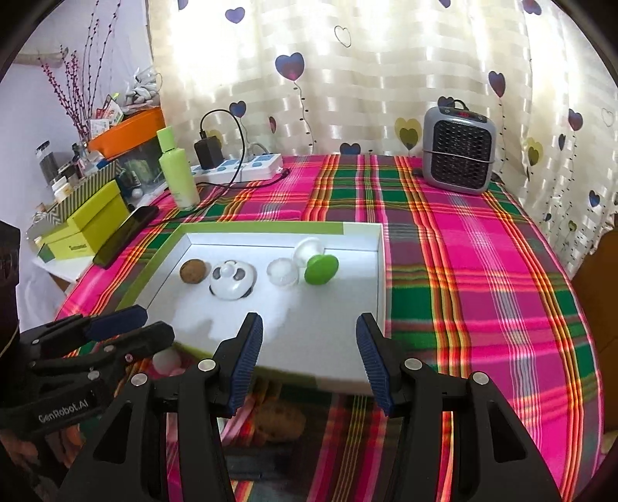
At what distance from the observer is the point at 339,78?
14.75 inches

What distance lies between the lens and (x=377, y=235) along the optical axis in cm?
22.2

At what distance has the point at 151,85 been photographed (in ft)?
1.21

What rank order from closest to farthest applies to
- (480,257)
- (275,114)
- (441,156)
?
(480,257) → (441,156) → (275,114)

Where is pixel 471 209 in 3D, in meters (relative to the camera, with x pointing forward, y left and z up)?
(0.279, -0.238, 0.072)

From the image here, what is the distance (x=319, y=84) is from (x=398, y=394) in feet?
1.69

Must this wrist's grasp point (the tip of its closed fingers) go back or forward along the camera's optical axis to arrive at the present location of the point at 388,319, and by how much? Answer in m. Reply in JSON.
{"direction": "forward", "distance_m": 0.052}

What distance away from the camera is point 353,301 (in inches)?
7.81

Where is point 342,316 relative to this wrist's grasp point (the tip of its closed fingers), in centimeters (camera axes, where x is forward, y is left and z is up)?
(6.1, -2.7, -1.0)

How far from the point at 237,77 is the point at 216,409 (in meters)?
0.61

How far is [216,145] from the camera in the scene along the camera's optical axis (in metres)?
0.44

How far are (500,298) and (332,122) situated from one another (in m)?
0.45

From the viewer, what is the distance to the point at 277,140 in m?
0.50

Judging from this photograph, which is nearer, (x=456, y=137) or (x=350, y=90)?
(x=456, y=137)

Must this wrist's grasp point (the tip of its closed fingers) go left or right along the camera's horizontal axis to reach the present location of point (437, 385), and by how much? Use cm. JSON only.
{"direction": "right", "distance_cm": 4.2}

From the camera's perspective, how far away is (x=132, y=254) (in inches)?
11.94

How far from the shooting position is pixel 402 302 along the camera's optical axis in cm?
19.1

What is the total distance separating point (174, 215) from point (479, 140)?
508 mm

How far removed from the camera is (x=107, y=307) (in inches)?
8.97

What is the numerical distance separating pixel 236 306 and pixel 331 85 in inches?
17.69

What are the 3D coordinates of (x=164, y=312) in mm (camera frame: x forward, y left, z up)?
(212, 149, -56)

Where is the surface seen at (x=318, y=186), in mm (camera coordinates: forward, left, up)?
(365, -18, 115)

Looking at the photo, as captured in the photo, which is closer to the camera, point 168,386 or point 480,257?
point 168,386

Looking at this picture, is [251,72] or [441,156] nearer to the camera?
[441,156]

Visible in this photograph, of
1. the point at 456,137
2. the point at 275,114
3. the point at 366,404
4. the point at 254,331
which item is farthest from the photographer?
the point at 275,114

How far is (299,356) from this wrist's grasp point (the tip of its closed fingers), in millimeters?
55

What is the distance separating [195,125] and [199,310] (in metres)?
0.54
